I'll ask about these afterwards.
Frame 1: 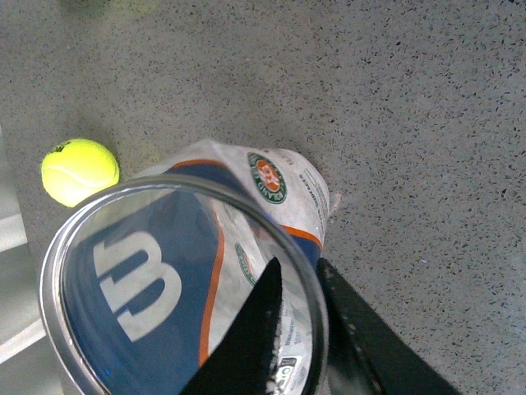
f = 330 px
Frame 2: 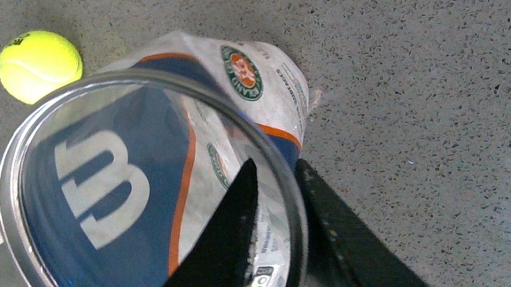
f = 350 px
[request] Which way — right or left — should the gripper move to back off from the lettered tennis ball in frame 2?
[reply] right
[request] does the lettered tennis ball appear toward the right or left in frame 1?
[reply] left
